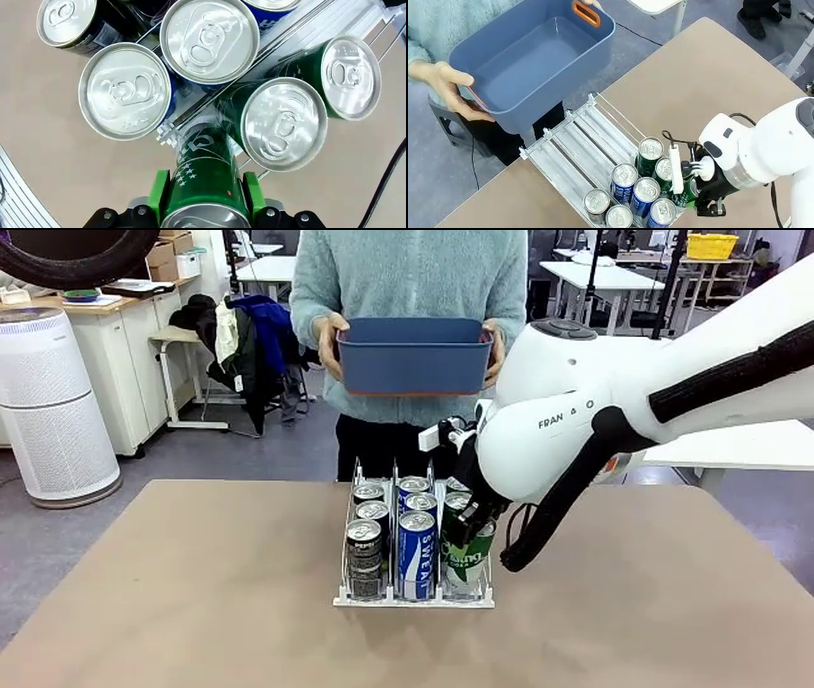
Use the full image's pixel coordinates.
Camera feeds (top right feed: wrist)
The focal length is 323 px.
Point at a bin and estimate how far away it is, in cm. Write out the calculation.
Location: (527, 57)
Endpoints: (477, 98), (594, 6)
Apparent size = √((594 − 477)² + (98 − 6)²) = 149 px
True size ≈ 29.6 cm
Distance from the camera = focal length × true size / apparent size = 323 × 29.6 / 149 = 64.2 cm
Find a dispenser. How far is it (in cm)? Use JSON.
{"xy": [573, 140], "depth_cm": 81.3}
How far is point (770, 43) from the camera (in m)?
2.163
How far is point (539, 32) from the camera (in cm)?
67.9
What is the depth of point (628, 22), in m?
2.207
